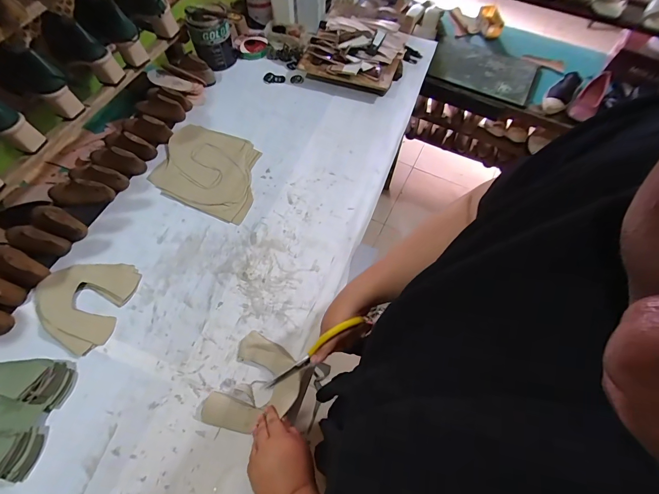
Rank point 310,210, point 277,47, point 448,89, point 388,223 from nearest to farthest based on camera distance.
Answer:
1. point 310,210
2. point 277,47
3. point 448,89
4. point 388,223

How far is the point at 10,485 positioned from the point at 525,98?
5.187 ft

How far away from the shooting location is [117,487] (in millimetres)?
518

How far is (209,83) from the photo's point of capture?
0.927 metres

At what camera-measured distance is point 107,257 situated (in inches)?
27.19

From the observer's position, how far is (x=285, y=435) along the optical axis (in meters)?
0.483

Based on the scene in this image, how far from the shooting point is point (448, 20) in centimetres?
130.5

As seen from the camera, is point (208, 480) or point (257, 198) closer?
point (208, 480)

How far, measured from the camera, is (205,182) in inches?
30.77

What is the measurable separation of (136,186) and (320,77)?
55.4 centimetres

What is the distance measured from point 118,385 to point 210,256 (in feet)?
0.917

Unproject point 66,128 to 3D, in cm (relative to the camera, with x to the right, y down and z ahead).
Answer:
(-58.1, -26.2, 73.6)

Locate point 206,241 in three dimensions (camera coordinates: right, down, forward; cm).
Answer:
(-26.6, -1.3, 71.9)

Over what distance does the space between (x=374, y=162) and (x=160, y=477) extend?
29.39 inches

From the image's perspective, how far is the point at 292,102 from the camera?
36.40 inches

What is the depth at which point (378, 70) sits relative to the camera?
0.906m

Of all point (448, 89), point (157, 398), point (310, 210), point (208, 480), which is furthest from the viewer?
point (448, 89)

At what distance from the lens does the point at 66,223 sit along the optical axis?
682 mm

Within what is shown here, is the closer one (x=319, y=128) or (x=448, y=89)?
(x=319, y=128)

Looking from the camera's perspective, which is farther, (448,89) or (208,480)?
(448,89)

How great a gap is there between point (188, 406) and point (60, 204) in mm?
537

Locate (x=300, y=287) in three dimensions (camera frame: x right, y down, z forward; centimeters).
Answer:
(-5.8, 8.1, 67.6)

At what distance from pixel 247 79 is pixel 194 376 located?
793 mm
